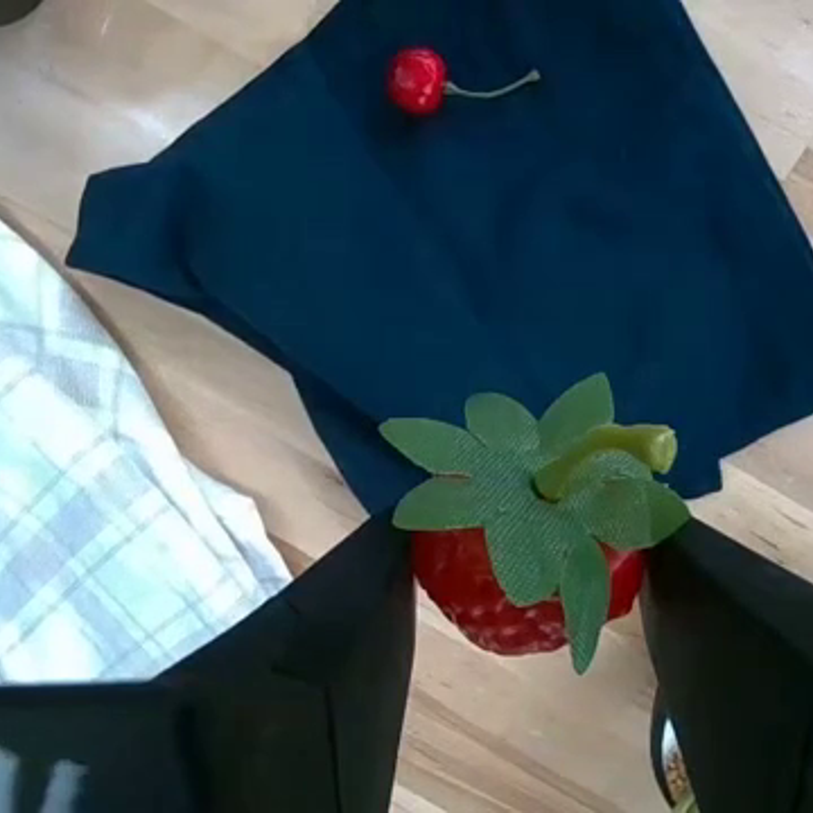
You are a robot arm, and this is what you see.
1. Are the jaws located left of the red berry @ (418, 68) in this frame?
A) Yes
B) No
B)
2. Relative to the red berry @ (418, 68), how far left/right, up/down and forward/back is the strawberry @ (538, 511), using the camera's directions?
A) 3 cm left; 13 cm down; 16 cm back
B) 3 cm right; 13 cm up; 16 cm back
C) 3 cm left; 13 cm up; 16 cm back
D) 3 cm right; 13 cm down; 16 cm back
D)
